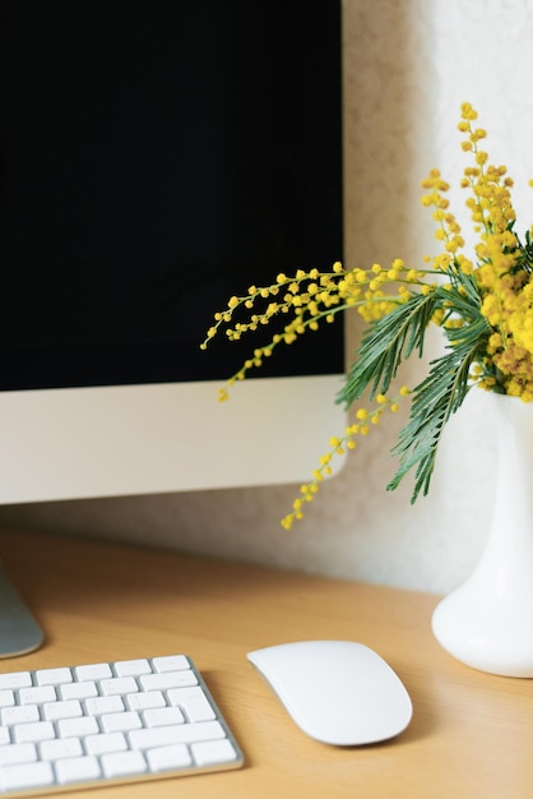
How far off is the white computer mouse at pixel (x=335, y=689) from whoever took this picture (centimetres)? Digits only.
70.2
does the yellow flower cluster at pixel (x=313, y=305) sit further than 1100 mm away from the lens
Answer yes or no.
No.
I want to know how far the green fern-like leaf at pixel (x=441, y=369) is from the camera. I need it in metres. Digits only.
0.743
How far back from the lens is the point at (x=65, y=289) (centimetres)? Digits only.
79.7
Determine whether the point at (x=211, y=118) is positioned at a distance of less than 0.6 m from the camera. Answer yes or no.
No.
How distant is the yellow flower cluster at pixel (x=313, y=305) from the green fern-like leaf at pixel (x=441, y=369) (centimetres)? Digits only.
7.3
